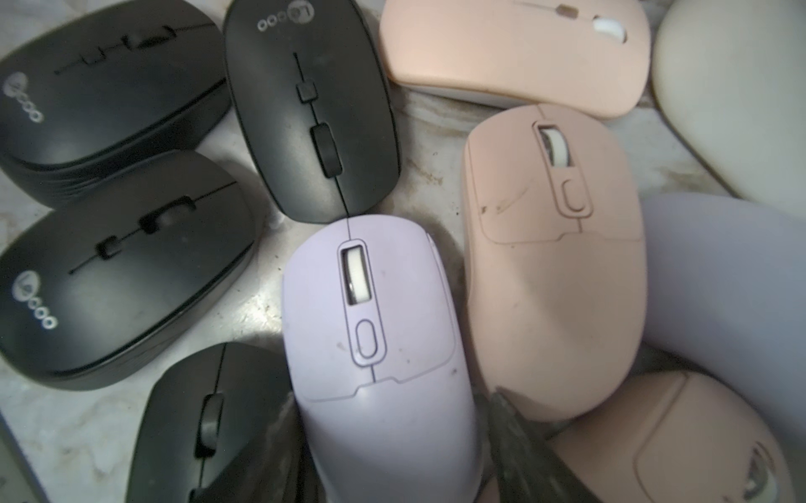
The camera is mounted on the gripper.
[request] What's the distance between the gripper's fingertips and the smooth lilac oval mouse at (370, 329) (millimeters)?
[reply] 31mm
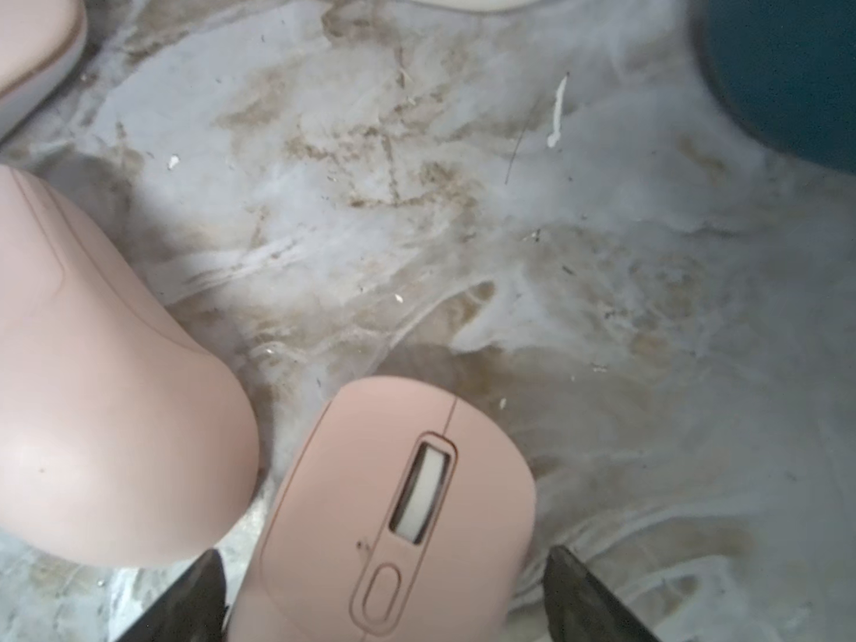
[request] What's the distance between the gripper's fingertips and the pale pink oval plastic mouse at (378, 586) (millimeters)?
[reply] 17mm
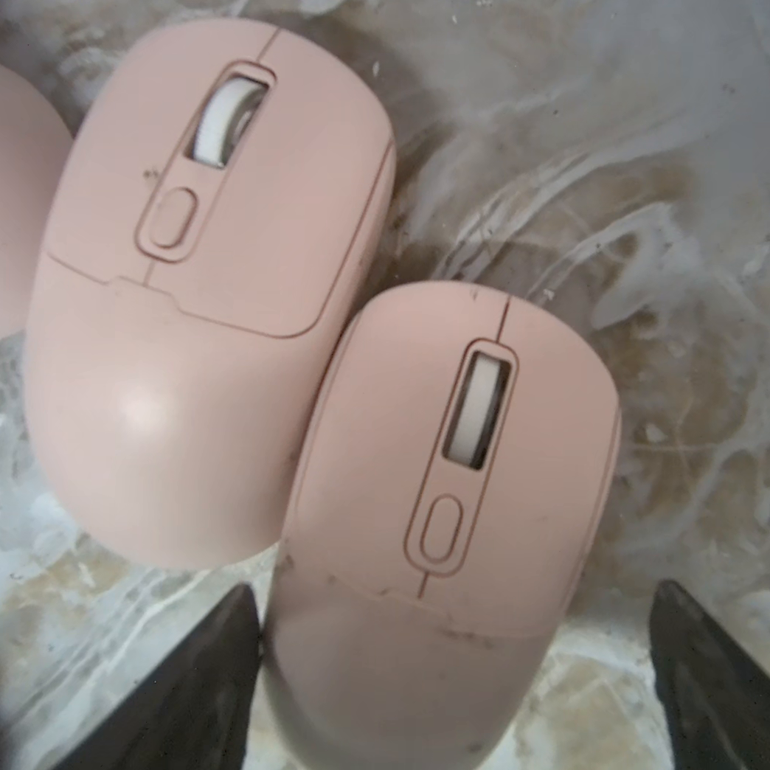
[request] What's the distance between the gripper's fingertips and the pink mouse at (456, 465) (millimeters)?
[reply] 31mm
